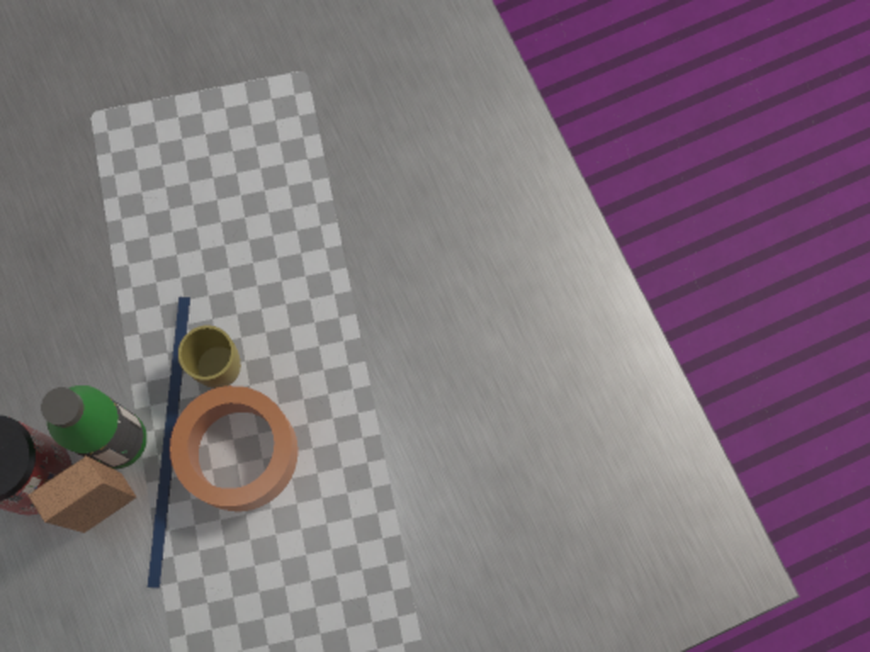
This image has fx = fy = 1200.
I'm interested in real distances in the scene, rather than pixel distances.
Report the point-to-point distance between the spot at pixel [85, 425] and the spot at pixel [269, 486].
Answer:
around 16.9 centimeters
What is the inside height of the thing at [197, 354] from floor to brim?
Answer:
around 5.8 centimeters
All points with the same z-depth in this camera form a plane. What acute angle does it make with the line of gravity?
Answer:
around 76°
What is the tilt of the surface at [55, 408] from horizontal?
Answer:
around 0°
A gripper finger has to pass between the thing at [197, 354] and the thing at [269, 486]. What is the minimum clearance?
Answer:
around 0.6 centimeters
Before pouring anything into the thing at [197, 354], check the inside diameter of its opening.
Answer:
around 4.4 centimeters
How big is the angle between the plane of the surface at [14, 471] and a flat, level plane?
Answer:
around 2°
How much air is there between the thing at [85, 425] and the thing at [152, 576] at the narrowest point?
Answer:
around 1.6 centimeters
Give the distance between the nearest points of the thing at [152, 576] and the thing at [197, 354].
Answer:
around 1.1 centimeters
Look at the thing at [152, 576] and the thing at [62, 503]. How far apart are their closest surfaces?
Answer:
around 1.9 centimeters
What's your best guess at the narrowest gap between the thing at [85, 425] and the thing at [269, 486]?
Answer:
around 3.3 centimeters
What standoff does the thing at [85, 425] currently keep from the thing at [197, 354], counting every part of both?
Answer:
around 6.1 centimeters
